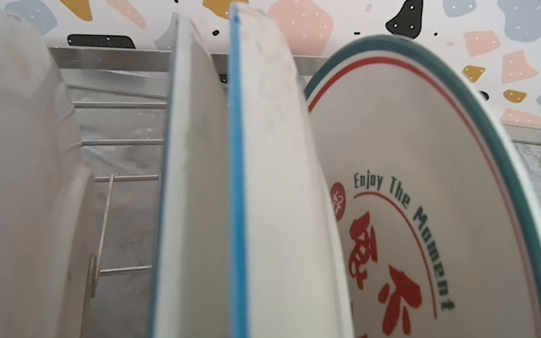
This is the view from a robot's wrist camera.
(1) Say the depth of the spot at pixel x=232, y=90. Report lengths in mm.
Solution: 80 mm.
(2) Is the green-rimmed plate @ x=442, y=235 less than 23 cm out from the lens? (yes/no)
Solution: yes
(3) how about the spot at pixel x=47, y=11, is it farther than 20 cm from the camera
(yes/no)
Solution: yes
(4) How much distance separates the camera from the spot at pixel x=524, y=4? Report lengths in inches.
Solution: Somewhere near 11.7 in.
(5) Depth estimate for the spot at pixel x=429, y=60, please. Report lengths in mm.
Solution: Depth: 105 mm.
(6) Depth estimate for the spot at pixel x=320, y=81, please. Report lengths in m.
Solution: Close to 0.167 m.
